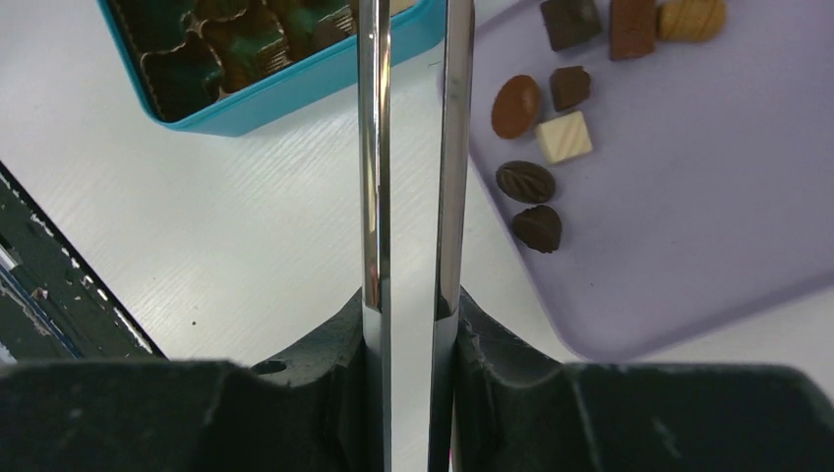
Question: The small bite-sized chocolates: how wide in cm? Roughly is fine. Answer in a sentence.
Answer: Side to side, the width of the small bite-sized chocolates is about 3 centimeters.

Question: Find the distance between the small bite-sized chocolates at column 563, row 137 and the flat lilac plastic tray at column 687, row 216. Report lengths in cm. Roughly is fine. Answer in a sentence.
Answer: As the crow flies, the small bite-sized chocolates to the flat lilac plastic tray is 9 centimeters.

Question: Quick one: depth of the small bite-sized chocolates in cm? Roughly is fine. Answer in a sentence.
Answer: The small bite-sized chocolates lie at roughly 24 centimeters from the camera.

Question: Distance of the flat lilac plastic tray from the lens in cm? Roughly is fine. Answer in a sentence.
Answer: The flat lilac plastic tray sits 25 centimeters from the camera.

